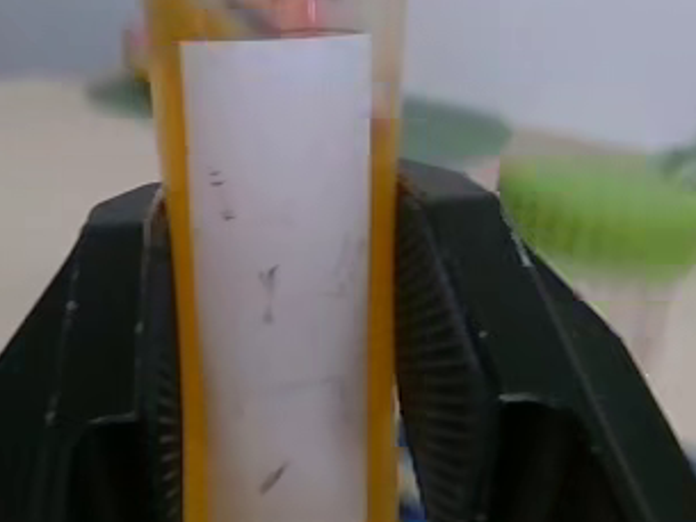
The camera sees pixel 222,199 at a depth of 3.2 inches.
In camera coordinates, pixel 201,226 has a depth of 3.3 inches.
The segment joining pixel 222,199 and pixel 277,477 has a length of 1.1 inches.
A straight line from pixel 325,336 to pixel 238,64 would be 1.1 inches long.
